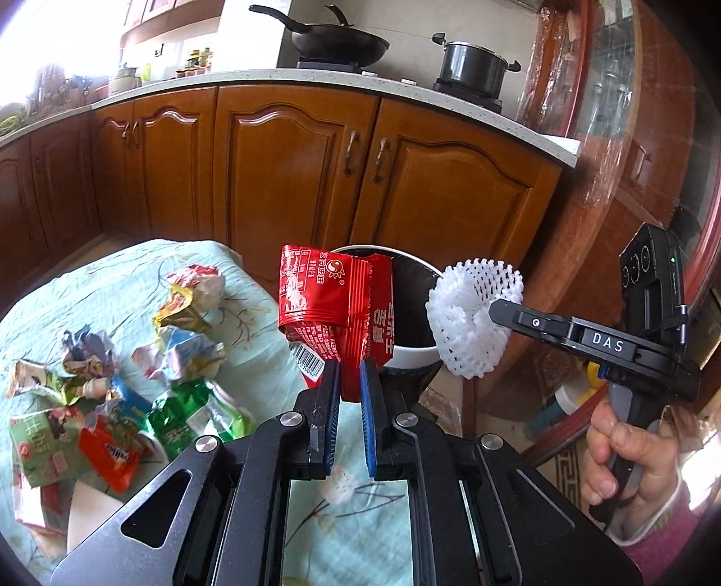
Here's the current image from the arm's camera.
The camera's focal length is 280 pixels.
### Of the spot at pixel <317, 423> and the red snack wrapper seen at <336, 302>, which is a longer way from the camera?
the red snack wrapper seen at <336, 302>

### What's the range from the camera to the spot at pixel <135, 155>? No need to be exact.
approx. 74 centimeters

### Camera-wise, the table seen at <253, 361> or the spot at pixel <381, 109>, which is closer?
the table seen at <253, 361>

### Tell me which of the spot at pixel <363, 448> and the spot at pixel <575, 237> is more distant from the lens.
the spot at pixel <575, 237>

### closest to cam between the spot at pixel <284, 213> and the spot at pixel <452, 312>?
the spot at pixel <452, 312>

